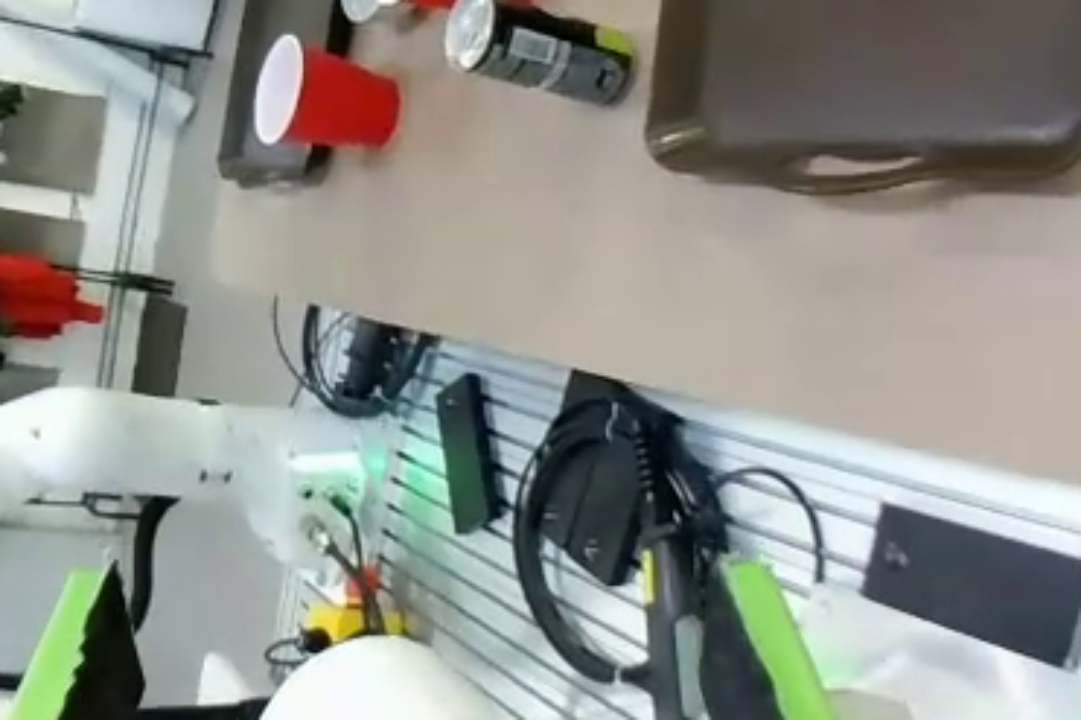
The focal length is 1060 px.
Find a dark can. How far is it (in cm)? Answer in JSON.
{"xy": [523, 45], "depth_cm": 61.6}
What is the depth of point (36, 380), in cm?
438.7
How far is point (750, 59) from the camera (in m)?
0.568
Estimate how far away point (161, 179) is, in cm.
457.5
